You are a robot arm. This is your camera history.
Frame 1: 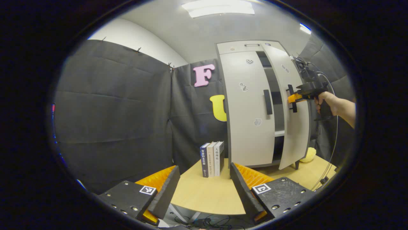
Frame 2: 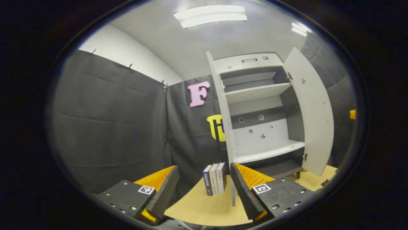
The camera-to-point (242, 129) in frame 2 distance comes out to 0.304 m.
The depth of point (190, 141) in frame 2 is 0.451 m.
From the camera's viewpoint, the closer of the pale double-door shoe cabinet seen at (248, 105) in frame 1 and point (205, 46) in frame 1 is the pale double-door shoe cabinet seen at (248, 105) in frame 1.
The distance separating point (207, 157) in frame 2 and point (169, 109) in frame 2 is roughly 0.317 m.
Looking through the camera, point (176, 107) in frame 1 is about 1.234 m away.
